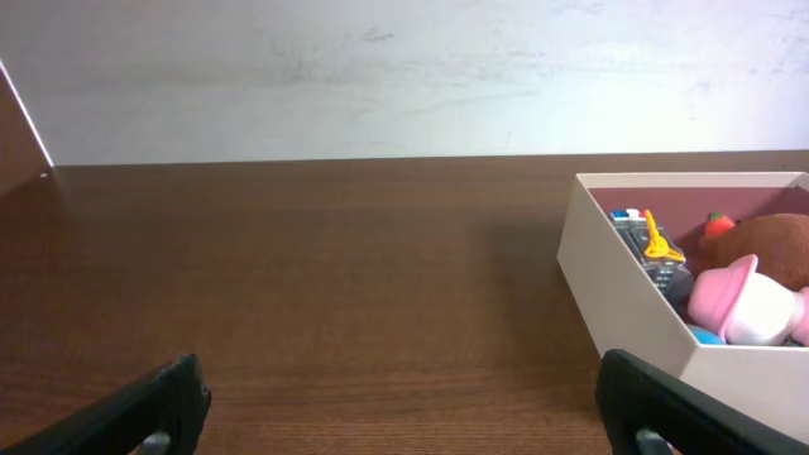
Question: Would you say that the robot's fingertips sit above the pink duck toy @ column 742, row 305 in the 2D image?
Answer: no

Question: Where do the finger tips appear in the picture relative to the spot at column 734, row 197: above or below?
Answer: below

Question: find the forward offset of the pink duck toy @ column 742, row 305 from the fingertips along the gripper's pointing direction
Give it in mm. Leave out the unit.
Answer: 129

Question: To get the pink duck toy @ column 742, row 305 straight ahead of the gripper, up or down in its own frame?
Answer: down

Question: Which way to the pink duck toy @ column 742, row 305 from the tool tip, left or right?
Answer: right

